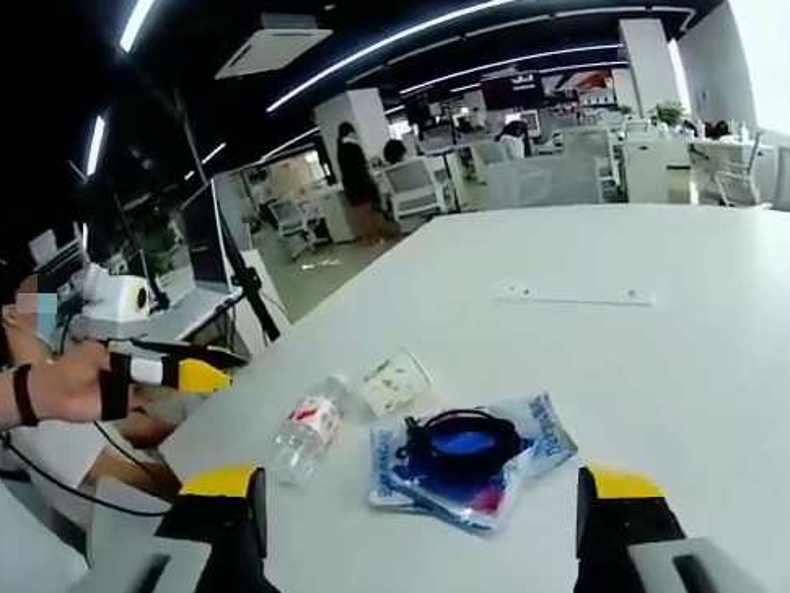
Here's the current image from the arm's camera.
> the paper cup located at [398, 380], width
Answer in inches.
2.3
> From end to end, how long is the paper cup located at [398, 380] in inches?
3.3
> Compute the norm of the vector from the bottle located at [310, 426] to the paper cup located at [398, 380]. Answer in inches.
5.0
